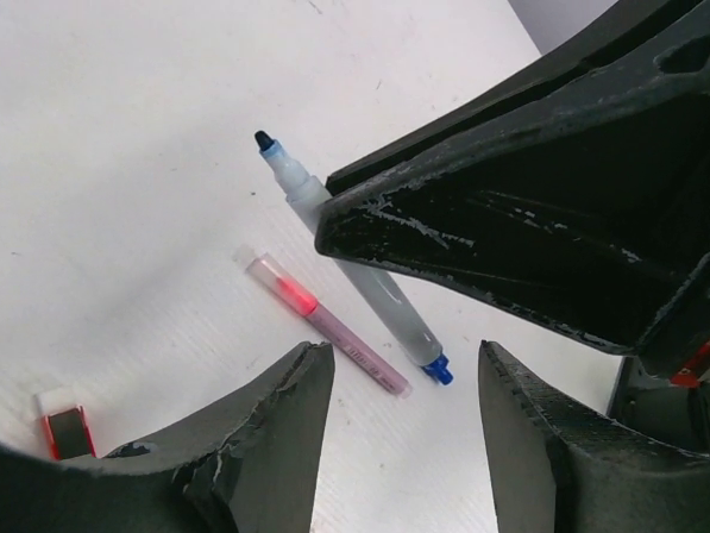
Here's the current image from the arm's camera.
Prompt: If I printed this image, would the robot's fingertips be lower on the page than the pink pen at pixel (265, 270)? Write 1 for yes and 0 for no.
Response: 1

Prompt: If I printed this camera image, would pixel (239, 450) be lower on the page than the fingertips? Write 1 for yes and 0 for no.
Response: 1

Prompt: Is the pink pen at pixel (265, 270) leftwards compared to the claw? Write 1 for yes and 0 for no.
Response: 1

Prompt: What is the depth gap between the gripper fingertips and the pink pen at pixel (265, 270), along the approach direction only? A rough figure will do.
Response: about 10 cm

